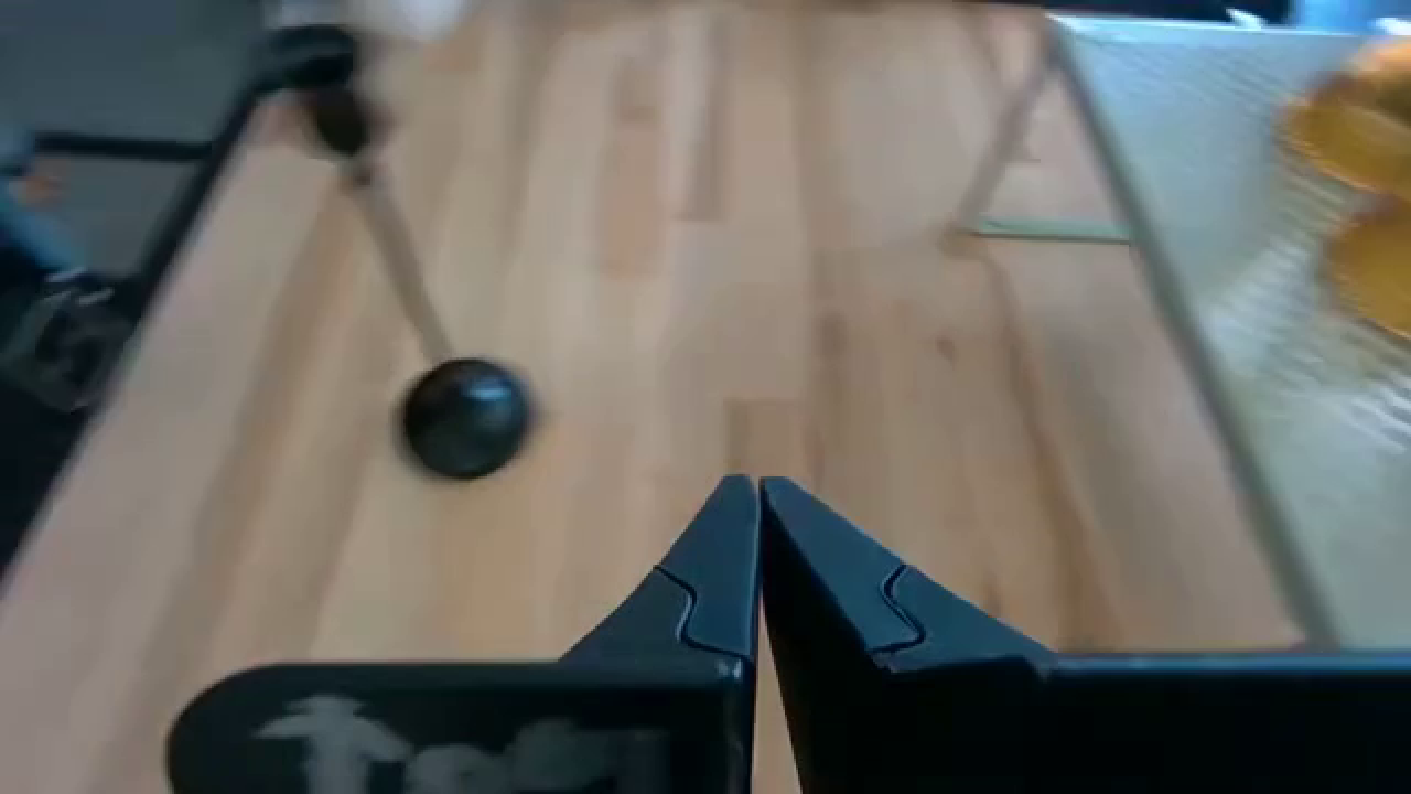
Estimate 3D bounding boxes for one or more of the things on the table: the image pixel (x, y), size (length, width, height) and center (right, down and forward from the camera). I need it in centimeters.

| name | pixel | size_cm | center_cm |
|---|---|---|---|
| black ladle | [466, 417] | [20.1, 5.9, 20.3] | [-15.3, -8.8, 31.0] |

